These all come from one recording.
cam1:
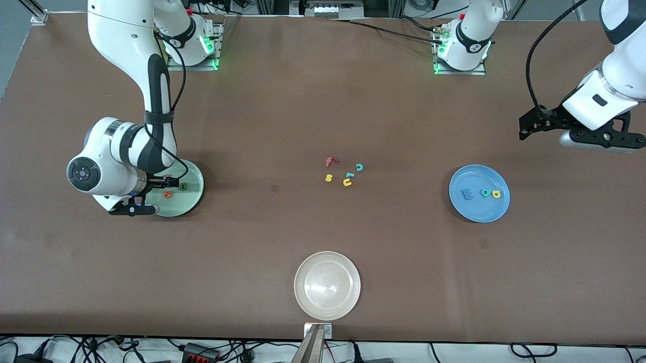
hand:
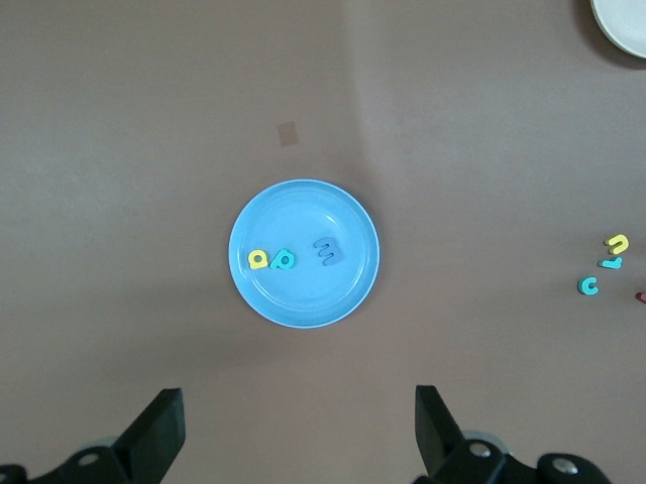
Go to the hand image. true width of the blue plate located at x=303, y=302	20 cm
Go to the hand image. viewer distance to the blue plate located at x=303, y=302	54 cm
